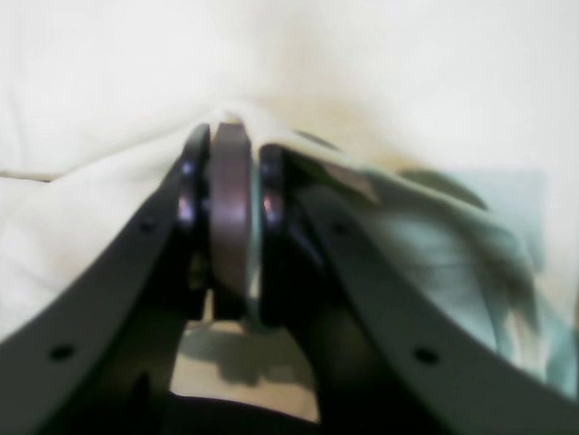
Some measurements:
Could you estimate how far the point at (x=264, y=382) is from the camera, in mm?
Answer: 190mm.
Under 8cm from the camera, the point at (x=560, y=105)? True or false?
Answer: False.
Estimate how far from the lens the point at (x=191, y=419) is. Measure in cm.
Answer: 20.3cm.
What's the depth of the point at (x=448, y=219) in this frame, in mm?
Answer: 145mm.
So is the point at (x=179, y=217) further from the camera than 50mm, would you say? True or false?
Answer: True.
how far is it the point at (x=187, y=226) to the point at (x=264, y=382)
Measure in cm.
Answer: 12.1cm.
